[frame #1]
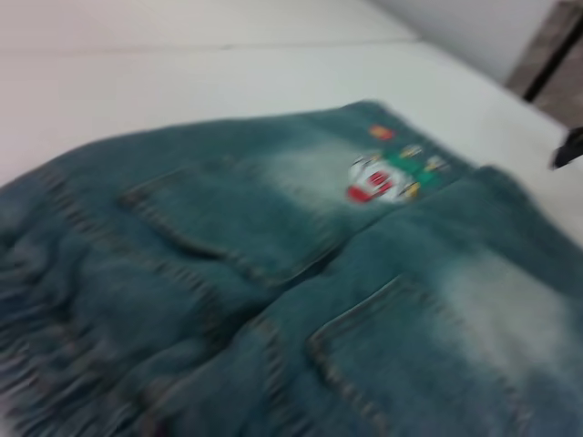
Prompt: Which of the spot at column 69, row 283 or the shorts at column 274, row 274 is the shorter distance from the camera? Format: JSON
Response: {"answer": "spot at column 69, row 283"}

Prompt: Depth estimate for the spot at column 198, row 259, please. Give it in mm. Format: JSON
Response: {"answer_mm": 327}

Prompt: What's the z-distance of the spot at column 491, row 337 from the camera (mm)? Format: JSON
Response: {"answer_mm": 376}

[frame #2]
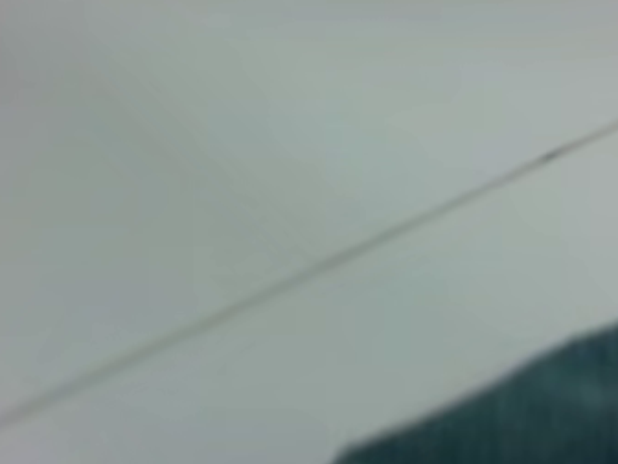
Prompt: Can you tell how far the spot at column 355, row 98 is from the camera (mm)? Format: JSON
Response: {"answer_mm": 616}

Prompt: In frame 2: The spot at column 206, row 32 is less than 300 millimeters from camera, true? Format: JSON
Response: {"answer": false}

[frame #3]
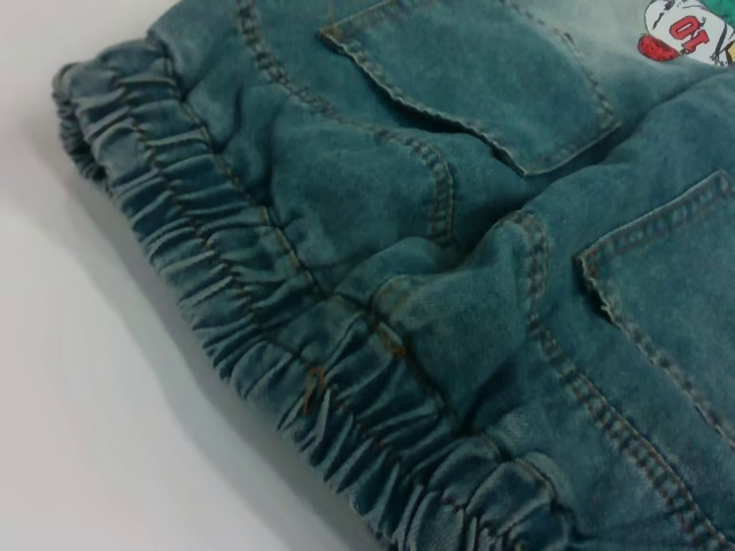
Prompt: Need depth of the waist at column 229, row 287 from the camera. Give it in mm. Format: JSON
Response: {"answer_mm": 225}

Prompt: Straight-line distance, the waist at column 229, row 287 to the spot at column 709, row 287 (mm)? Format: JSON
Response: {"answer_mm": 197}

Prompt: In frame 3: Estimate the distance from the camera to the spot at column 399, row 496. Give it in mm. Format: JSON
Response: {"answer_mm": 206}

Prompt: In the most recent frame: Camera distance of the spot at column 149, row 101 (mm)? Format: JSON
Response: {"answer_mm": 241}

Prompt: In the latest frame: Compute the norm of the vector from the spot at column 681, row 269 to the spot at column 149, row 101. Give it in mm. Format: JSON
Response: {"answer_mm": 217}

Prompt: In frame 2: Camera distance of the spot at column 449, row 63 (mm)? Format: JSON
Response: {"answer_mm": 653}

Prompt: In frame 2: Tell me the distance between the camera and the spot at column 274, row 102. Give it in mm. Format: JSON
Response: {"answer_mm": 613}

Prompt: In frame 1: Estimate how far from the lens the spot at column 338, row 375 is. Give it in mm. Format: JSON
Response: {"answer_mm": 304}

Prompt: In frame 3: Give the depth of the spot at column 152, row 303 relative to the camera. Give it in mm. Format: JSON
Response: {"answer_mm": 227}

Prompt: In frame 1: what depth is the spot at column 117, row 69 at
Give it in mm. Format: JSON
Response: {"answer_mm": 474}

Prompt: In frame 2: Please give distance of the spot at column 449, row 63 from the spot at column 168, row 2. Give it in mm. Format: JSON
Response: {"answer_mm": 207}

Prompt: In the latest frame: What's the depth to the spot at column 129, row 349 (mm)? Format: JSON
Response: {"answer_mm": 217}

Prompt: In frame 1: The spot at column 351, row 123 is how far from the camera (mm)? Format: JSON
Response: {"answer_mm": 558}

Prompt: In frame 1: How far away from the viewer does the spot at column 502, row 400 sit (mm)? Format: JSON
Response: {"answer_mm": 340}

